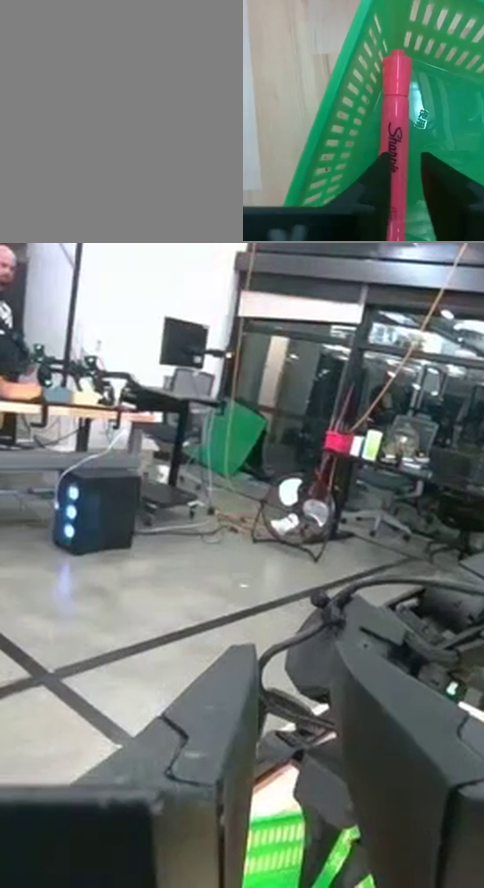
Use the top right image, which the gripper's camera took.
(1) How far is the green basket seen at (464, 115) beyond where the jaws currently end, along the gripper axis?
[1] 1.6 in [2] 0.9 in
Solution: 1
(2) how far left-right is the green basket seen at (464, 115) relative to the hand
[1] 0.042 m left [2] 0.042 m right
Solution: 2
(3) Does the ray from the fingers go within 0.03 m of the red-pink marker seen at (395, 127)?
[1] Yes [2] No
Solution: 1
